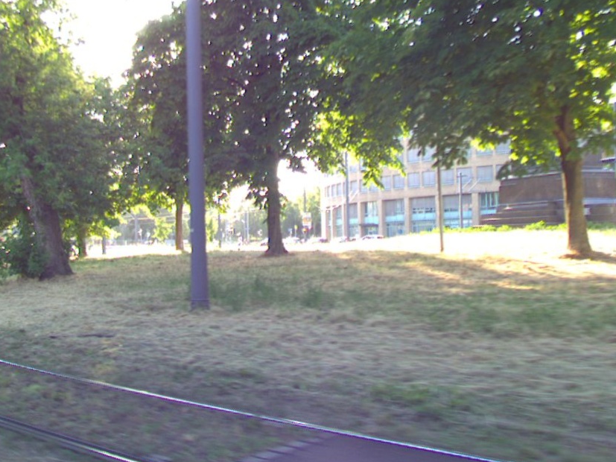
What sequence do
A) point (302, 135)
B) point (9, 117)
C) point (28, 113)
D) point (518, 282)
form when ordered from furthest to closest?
point (302, 135) > point (28, 113) > point (9, 117) > point (518, 282)

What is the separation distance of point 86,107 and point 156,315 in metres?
8.39

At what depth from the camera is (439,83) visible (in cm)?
1490

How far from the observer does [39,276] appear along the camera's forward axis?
19.1 meters

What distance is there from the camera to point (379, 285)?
15.2 meters

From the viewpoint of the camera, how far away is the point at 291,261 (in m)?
23.5

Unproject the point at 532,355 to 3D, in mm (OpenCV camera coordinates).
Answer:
(2127, 1169, 7411)

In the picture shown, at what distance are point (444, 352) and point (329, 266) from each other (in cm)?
1267

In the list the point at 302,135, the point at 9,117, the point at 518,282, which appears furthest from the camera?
the point at 302,135

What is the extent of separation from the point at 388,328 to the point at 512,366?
248 centimetres

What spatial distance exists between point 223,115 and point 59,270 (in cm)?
716

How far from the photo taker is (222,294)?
1393 cm

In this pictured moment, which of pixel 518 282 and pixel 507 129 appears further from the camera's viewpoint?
pixel 507 129

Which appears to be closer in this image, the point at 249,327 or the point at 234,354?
the point at 234,354

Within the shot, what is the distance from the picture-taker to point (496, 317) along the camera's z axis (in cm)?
941

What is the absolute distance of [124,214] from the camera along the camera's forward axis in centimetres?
4615

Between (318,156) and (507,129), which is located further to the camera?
(318,156)

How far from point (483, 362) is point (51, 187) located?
1249 centimetres

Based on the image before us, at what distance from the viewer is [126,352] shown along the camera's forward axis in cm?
909

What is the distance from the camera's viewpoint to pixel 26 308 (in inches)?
570

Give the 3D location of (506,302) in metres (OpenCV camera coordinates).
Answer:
(2.83, 1.01, 11.13)

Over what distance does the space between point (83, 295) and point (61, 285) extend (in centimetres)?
329

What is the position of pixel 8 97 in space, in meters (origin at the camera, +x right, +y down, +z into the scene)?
(-8.26, -3.60, 19.79)
